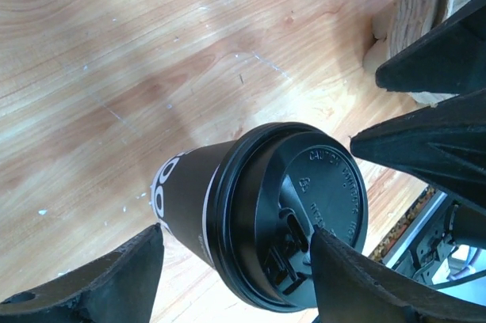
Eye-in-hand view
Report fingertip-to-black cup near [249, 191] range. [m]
0.024 m
